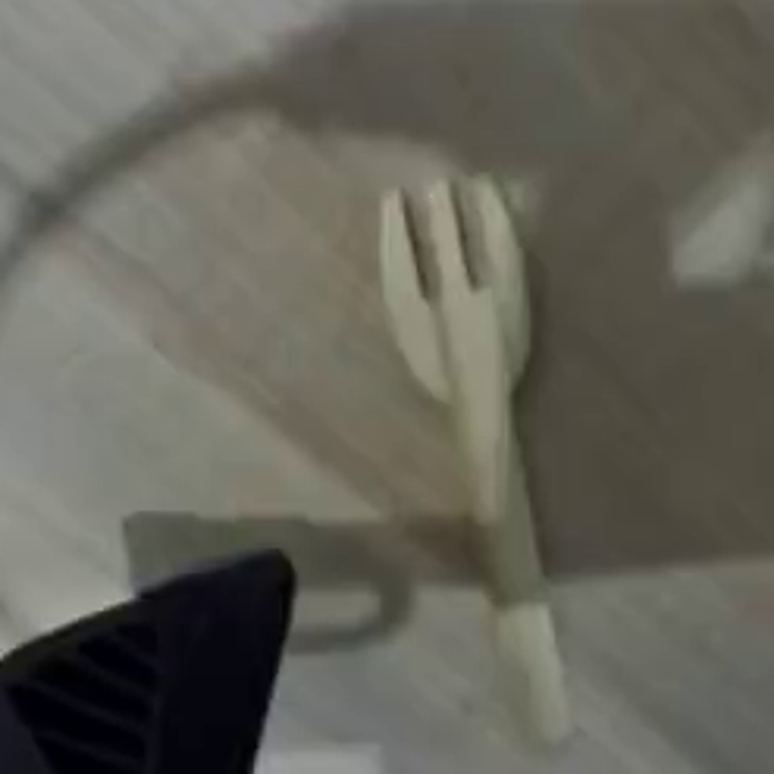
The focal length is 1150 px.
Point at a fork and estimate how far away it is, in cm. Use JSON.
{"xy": [455, 299], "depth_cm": 20.0}
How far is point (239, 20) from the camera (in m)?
0.186
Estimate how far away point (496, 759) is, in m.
0.241
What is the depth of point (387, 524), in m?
0.220
